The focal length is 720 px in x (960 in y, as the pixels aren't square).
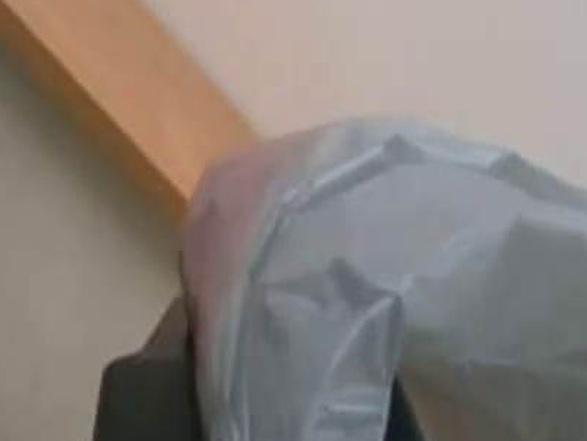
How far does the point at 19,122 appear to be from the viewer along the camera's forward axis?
1.132 feet

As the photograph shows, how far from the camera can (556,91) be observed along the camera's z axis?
71.7 centimetres

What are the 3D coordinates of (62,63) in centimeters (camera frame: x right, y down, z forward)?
(-10.9, -5.6, 33.2)

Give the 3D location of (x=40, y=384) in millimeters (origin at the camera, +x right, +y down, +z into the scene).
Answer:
(-141, 68, 380)

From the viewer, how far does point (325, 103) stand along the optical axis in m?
0.695

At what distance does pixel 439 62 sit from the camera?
70.0cm

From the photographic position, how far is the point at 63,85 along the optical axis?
1.088ft

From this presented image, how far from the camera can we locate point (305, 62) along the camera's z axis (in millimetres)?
687

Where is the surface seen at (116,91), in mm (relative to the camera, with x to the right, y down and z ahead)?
(-95, -52, 379)

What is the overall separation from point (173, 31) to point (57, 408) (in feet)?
1.159

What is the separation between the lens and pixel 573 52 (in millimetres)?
711

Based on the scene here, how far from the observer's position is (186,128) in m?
0.464

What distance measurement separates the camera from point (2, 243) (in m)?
0.359

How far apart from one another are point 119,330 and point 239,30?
0.348 meters
